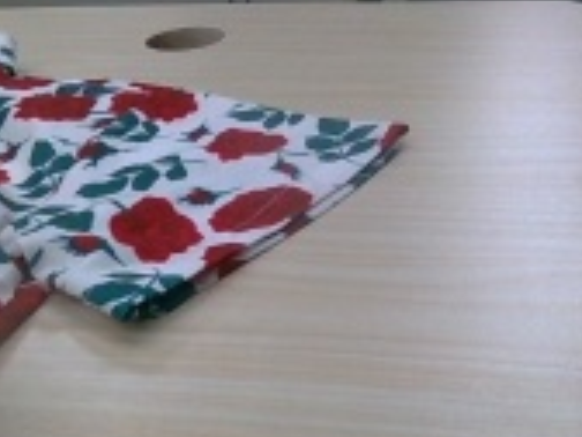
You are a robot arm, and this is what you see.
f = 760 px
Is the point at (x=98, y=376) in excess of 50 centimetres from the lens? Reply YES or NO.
NO.
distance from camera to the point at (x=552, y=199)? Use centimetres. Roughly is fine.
~27 centimetres.
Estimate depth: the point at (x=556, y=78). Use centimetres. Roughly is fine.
~38 centimetres.
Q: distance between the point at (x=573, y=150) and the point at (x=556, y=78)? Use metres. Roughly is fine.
~0.09 metres.
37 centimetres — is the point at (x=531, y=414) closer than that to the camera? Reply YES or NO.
YES.
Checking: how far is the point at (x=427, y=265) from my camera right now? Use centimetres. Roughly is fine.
~24 centimetres.
